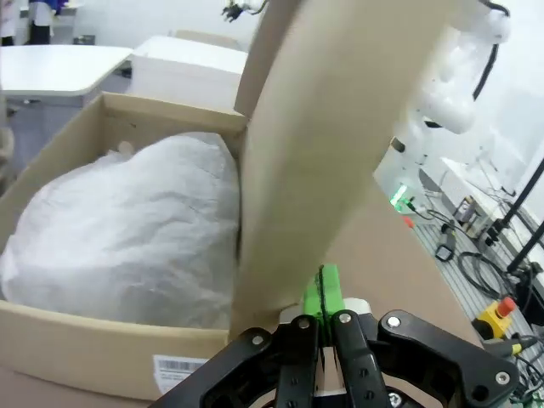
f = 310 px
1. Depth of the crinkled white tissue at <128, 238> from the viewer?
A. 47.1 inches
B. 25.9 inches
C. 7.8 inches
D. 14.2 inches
C. 7.8 inches
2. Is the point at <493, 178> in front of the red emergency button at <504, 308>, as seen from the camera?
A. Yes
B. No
B. No
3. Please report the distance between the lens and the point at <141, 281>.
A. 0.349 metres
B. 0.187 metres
B. 0.187 metres
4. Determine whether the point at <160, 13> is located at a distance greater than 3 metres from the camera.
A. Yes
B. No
B. No
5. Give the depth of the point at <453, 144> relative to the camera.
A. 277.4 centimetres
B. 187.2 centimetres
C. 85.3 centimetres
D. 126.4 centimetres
D. 126.4 centimetres
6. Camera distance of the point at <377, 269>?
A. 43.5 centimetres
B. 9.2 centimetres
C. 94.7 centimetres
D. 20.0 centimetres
A. 43.5 centimetres
